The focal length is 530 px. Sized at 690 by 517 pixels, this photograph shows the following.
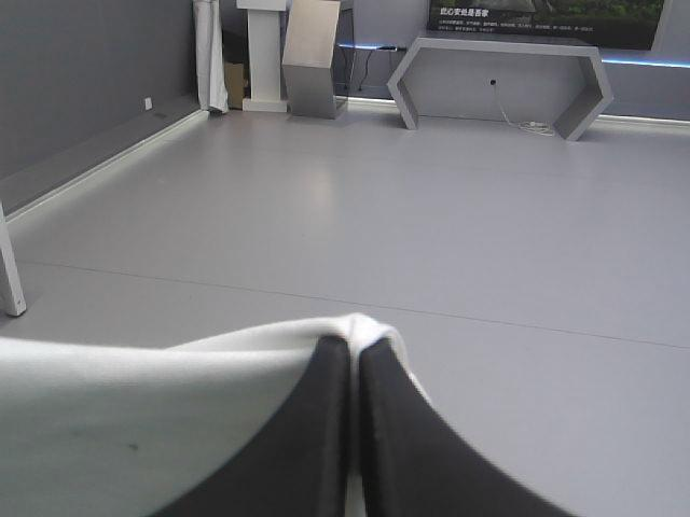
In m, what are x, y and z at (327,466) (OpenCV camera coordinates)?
(-0.002, 0.031, 0.072)

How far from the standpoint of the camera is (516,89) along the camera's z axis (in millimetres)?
2062

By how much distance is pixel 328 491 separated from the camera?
2.59 inches

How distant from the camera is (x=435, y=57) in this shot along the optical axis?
80.11 inches

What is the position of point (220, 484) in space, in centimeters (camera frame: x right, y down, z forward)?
(-1.5, 3.1, 6.6)

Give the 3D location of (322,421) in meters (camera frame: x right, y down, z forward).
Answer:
(-0.003, 0.029, 0.083)

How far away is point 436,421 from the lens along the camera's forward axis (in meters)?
0.083

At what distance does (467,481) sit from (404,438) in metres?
0.013

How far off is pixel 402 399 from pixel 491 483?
0.97 inches

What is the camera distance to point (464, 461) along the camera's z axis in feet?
0.238

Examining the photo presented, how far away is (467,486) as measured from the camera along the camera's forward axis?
6.5cm

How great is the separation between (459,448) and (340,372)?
0.030 metres

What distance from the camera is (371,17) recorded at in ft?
6.784

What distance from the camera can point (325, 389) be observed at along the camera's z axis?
0.093 m

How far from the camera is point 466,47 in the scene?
2001mm
